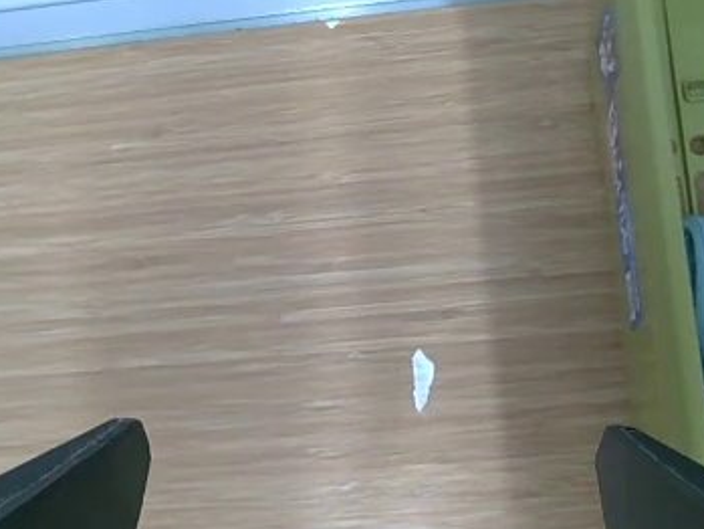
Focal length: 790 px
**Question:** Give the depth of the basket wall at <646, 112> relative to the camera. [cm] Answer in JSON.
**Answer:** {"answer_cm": 21.8}

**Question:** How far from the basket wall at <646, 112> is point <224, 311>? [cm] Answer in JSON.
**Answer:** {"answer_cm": 23.5}

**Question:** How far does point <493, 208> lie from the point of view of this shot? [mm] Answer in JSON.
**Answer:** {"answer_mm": 387}

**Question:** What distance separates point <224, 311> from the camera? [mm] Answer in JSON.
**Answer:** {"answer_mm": 393}

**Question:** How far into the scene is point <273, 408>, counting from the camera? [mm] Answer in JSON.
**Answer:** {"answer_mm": 378}

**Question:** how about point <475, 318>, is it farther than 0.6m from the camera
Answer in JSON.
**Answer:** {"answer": false}

